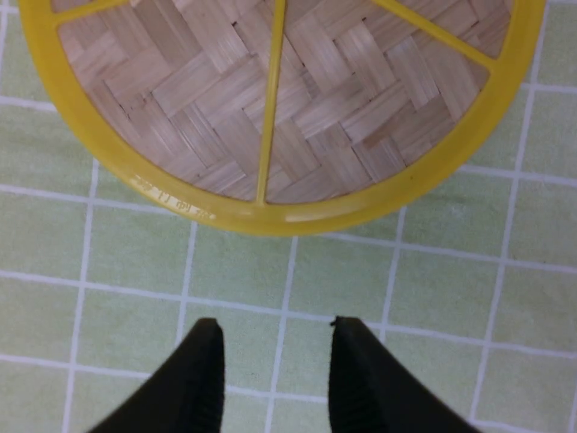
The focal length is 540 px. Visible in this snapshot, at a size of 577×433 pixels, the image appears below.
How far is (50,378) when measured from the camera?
0.803ft

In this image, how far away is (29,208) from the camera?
0.775 feet

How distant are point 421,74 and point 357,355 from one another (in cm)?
16.6

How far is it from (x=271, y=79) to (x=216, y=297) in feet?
0.324

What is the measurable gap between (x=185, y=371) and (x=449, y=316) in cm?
18.4

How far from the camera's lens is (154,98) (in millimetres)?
221

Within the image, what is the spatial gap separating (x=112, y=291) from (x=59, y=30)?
113 millimetres

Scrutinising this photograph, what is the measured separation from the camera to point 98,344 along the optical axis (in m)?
0.244

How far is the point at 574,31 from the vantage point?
23.7cm

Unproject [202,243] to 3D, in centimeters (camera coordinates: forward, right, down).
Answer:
(24.0, -3.8, 1.2)

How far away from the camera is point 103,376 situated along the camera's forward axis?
24.6 centimetres

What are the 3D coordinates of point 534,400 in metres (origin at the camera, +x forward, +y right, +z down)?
(0.255, 0.113, 0.085)

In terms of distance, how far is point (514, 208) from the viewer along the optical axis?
244 millimetres

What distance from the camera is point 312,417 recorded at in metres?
0.252

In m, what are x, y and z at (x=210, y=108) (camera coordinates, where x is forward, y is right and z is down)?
(0.223, -0.032, -0.045)

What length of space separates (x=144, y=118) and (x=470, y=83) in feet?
0.447

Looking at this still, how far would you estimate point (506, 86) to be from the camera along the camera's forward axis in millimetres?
231

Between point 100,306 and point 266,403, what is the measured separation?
0.088m
